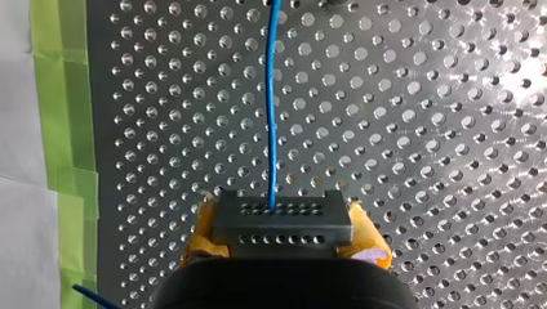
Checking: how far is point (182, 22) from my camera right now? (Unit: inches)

11.6

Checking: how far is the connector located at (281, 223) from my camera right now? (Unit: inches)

4.9

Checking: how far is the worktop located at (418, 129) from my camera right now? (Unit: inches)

11.3

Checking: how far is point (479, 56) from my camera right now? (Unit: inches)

10.3

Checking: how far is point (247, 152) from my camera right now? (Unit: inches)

12.4

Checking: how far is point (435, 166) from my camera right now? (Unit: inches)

11.3

